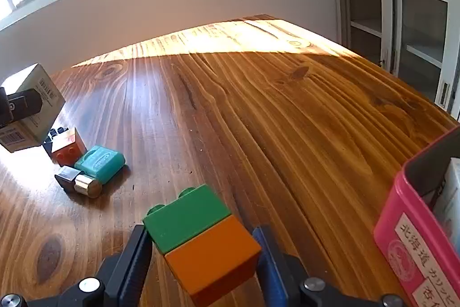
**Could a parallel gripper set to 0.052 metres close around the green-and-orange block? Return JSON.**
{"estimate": true}

